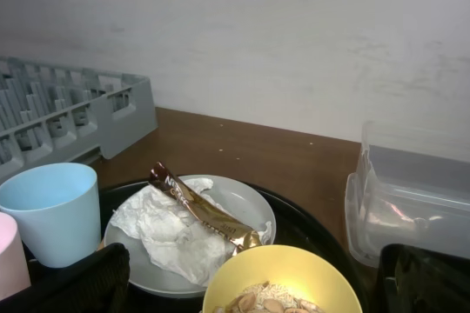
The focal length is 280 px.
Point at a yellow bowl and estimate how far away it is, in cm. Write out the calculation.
Location: (282, 264)
Edges: (213, 279), (345, 279)
Apparent span = 345 - 213 = 132 px
Actual span ≈ 10.8 cm
Depth = focal length · actual span / apparent span = 280 · 10.8 / 132 = 22.9 cm
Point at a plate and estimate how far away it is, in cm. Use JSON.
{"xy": [241, 200], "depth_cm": 38.3}
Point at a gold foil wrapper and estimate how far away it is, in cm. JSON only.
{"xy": [235, 231], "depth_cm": 30.5}
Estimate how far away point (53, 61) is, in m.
0.725
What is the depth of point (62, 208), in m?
0.239
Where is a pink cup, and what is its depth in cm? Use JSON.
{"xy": [7, 276], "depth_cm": 20.3}
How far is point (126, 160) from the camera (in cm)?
47.3
